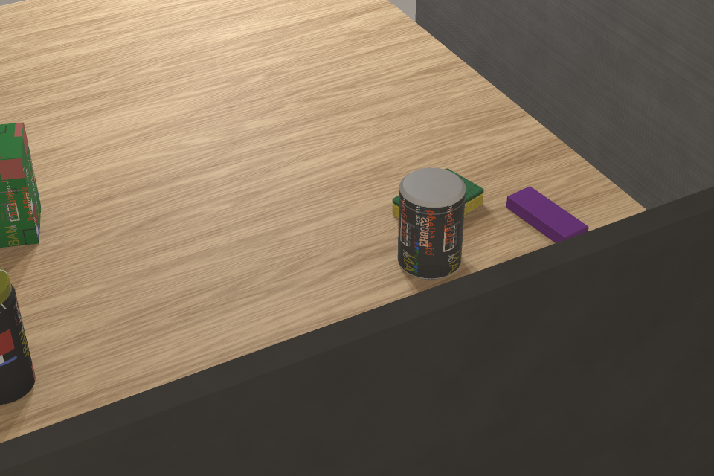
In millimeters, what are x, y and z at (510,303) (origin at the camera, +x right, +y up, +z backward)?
(100, -42, -769)

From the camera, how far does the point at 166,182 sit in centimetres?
151.3

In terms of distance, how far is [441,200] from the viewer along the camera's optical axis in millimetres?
1293

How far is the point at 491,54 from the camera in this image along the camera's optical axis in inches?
83.64

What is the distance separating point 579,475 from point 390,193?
2.054ft

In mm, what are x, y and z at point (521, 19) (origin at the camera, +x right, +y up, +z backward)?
(279, 369, -2005)

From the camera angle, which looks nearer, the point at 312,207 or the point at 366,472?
the point at 366,472

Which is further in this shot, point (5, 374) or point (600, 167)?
point (600, 167)

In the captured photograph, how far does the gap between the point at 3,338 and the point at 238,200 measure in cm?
41.1

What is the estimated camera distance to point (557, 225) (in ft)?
4.615

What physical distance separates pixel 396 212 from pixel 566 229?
8.07 inches

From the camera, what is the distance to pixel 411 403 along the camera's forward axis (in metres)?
0.777

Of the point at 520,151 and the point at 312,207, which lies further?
the point at 520,151

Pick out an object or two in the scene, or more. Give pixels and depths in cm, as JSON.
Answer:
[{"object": "block", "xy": [544, 215], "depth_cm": 142.3}]

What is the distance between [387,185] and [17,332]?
529 millimetres

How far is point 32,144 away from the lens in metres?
1.584

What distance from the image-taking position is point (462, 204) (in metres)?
1.315

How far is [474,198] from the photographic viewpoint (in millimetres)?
1450
